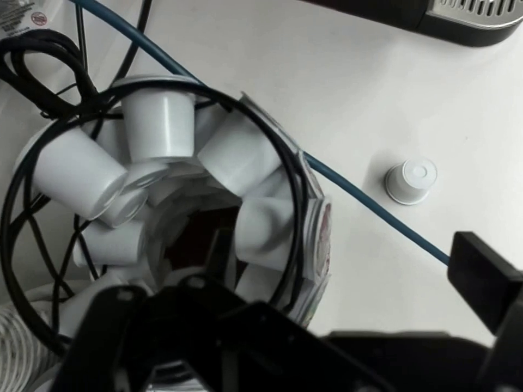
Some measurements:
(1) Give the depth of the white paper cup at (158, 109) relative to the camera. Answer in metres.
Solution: Approx. 0.216 m
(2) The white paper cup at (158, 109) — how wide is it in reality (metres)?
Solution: Approx. 0.037 m
